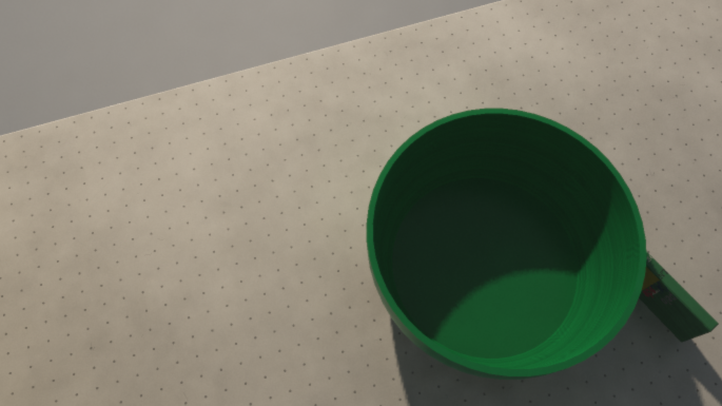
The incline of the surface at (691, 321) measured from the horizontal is 89°.
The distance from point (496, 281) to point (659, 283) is 10.5 centimetres.
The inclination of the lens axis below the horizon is 70°.
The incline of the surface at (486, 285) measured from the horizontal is 0°.
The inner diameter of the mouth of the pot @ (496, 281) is 16.2 centimetres.
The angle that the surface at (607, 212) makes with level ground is 83°.
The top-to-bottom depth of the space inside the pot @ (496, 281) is 7.5 centimetres.
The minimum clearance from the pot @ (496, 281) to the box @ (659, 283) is 1.1 centimetres.
